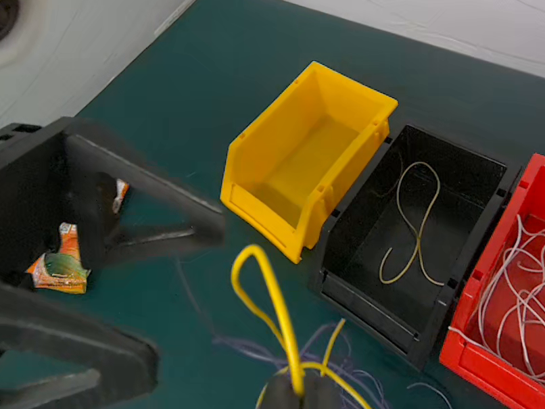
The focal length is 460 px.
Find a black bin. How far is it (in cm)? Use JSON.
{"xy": [341, 283], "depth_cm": 40.8}
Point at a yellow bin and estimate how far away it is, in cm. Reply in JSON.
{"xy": [297, 159], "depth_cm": 54.8}
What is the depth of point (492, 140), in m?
0.53
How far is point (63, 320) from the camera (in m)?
0.13
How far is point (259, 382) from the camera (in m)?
0.42
